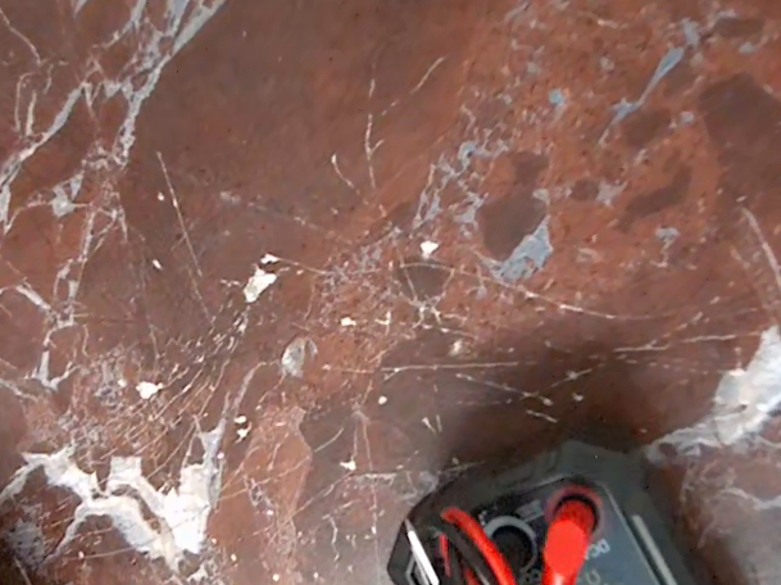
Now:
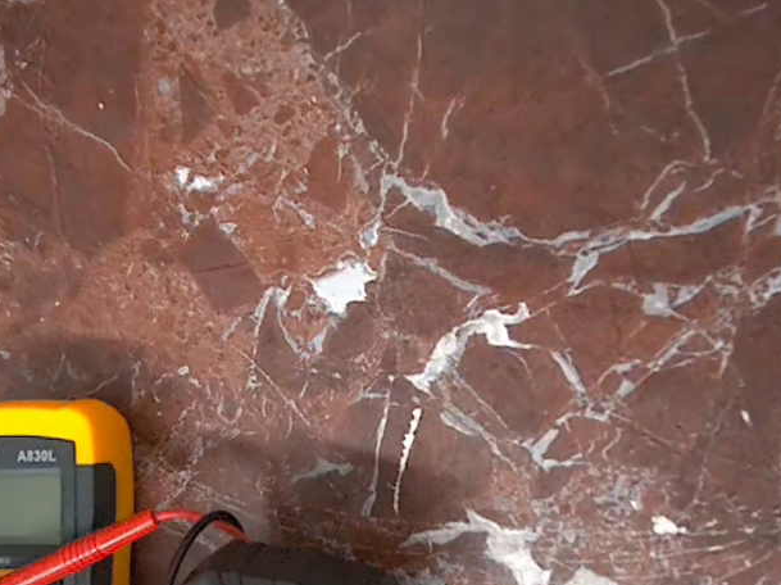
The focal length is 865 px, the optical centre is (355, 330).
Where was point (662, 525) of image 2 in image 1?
[145, 389]
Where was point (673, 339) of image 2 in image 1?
[85, 227]
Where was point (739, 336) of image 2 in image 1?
[123, 198]
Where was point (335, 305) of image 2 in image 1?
out of view
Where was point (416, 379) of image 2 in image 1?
out of view
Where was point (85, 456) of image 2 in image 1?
out of view
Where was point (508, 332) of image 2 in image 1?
out of view
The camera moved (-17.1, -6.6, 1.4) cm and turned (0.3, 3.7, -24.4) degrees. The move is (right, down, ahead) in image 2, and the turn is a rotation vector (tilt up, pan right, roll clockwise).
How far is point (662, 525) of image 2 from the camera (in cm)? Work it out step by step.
Match in image 1: (145, 389)
Lens distortion: small, but non-square pixels can throw off triangulation
Estimated depth ~ 24.8 cm
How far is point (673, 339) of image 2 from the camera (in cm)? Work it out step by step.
Match in image 1: (85, 227)
Lens distortion: small
Without the rotation = (85, 227) rotated by (-0.3, -3.7, 24.4) degrees = (92, 113)
Shift in x = 92 - 673 = -581 px
Pixels from centre = 92 - 355 = -263 px
Depth = (focal length * move right - pixels from centre * move ahead) / shift = (865 * (-17.1) - (-263) * 1.4) / (-581) = (-14791.5 - (-368.2)) / (-581) = -14423.3 / (-581) = 24.8 cm
